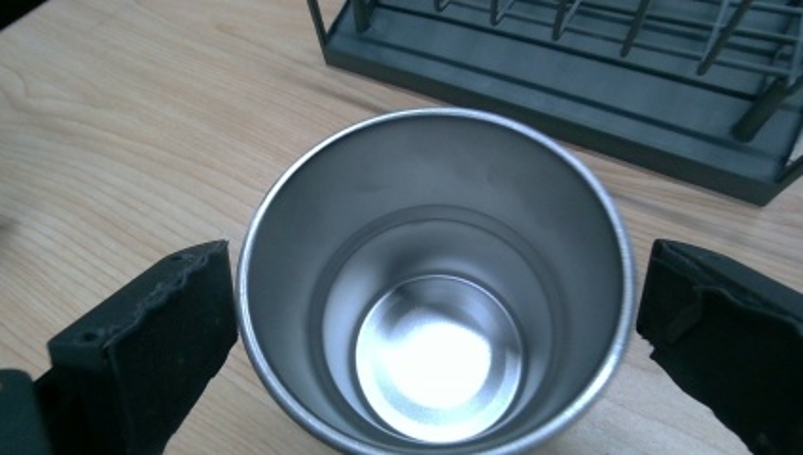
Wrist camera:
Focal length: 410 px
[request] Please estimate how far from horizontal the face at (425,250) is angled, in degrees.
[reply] 65
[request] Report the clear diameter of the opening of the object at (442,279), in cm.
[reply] 7.2
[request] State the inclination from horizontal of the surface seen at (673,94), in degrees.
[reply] 18
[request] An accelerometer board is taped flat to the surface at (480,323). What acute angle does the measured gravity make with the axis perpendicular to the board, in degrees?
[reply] 18
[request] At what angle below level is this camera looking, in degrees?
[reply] 59
